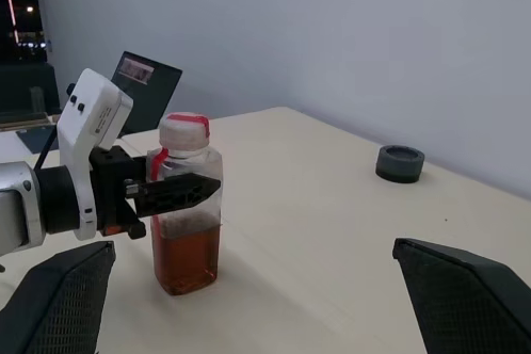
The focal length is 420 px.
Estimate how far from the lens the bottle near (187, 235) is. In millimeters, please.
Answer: Seen from the camera, the bottle near (187, 235) lies at a depth of 346 mm.
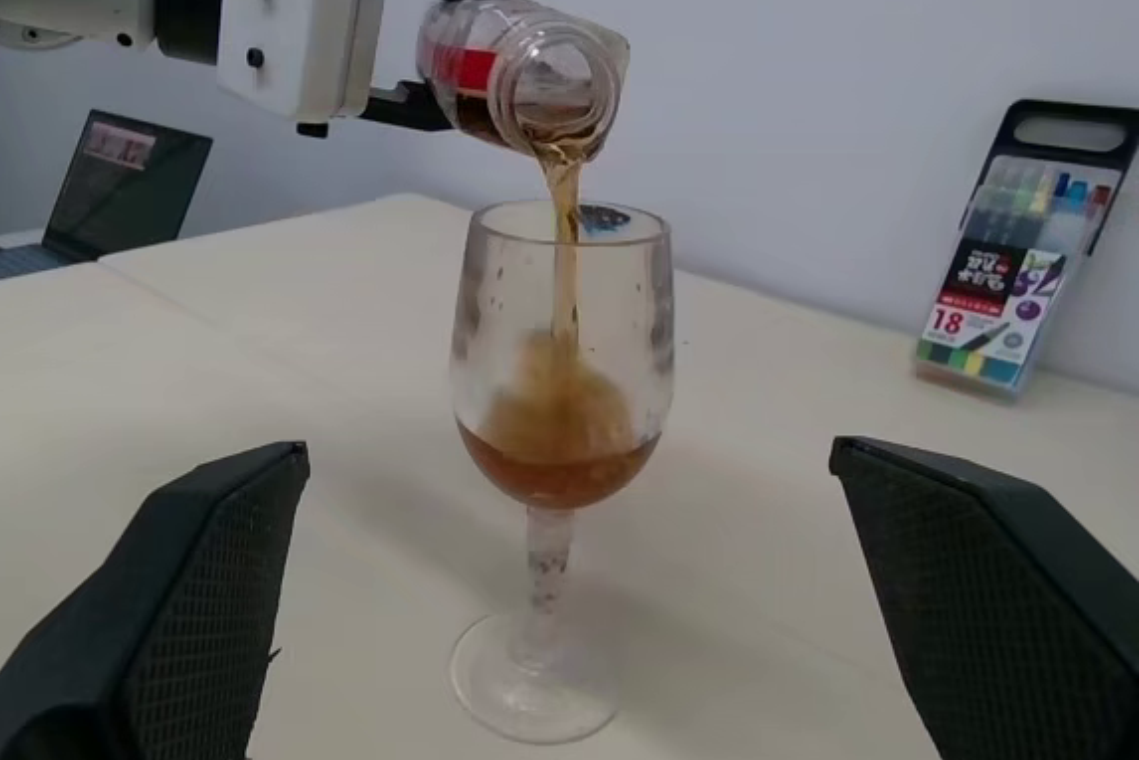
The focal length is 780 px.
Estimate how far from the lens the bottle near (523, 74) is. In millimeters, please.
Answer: Seen from the camera, the bottle near (523, 74) lies at a depth of 222 mm.
